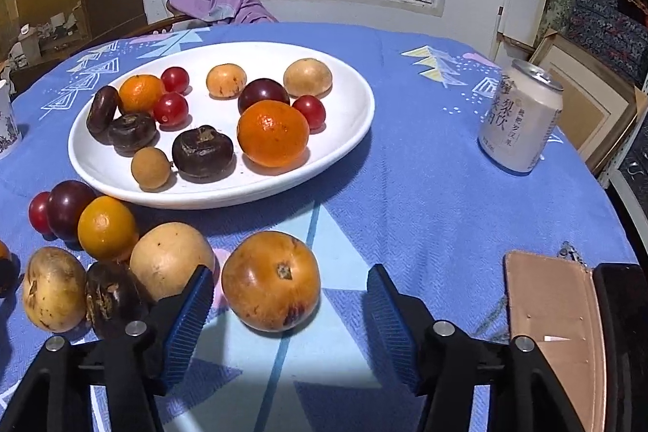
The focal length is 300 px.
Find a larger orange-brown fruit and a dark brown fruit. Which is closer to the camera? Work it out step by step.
Larger orange-brown fruit: at (272, 284), depth ≈ 11.5 cm
Dark brown fruit: at (202, 151), depth ≈ 17.7 cm
Depths: 11.5 < 17.7
Closer: larger orange-brown fruit
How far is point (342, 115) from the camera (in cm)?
23.9
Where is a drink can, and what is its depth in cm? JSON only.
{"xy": [527, 105], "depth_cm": 17.0}
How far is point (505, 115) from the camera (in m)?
0.193
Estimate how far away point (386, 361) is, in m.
0.118
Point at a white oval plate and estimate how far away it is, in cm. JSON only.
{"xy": [350, 105], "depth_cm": 24.0}
